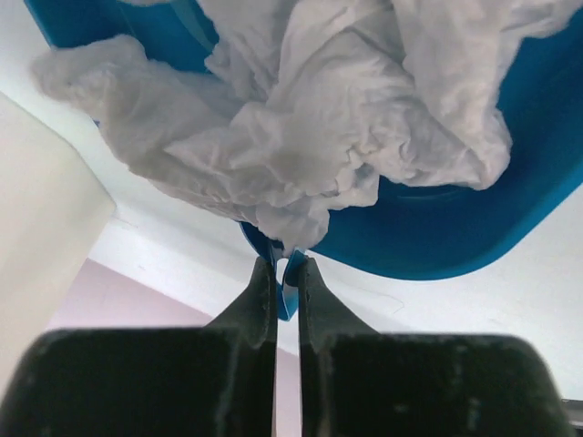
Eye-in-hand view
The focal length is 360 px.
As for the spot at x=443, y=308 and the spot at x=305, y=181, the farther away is the spot at x=443, y=308.
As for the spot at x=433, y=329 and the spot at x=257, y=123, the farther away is the spot at x=433, y=329.
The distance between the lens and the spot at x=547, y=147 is 2.8 inches.
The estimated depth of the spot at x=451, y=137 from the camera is 2.7 inches.
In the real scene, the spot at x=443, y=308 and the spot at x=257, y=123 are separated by 5.5 inches, point to point.
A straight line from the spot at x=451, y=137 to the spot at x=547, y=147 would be 0.8 inches long.
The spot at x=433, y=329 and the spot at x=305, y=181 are 6.3 inches apart.
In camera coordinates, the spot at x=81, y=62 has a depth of 3.0 inches.
